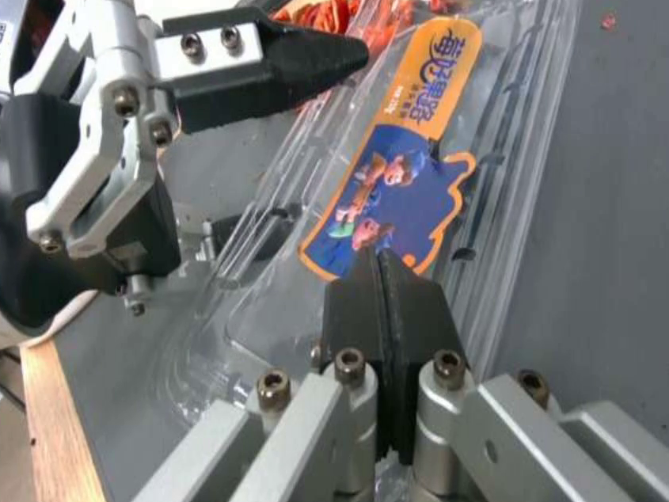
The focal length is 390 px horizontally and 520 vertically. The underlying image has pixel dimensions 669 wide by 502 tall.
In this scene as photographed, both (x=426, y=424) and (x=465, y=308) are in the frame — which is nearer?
(x=426, y=424)

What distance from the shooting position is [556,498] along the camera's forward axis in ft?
0.20

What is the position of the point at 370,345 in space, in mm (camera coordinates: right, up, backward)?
(9, -19, -100)

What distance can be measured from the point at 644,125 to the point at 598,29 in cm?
6.4

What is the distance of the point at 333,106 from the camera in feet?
0.97

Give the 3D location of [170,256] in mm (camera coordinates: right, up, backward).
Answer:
(-75, -2, -179)

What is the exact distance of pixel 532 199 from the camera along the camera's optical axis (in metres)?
0.15

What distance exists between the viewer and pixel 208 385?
0.20 metres

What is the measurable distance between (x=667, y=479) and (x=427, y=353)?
0.155 feet

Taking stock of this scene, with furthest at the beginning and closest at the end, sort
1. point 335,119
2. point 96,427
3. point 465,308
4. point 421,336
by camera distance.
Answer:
point 335,119, point 96,427, point 465,308, point 421,336

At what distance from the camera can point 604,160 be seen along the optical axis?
14.7 cm

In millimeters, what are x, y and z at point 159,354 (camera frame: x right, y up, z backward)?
(-107, -48, -238)

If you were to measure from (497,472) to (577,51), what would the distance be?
0.582 ft

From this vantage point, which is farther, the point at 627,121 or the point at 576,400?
the point at 627,121

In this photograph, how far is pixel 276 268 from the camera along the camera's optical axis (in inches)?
8.82

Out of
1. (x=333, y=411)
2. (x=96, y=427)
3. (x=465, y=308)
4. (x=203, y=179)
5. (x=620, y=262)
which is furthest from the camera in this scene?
(x=203, y=179)

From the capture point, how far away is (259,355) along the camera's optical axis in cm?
19.4

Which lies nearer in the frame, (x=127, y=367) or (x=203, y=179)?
(x=127, y=367)

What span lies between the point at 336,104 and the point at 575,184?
7.25 inches

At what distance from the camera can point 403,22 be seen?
0.958 feet

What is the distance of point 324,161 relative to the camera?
0.26m

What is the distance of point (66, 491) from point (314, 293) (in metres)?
0.16

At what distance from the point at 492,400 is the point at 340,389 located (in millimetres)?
30
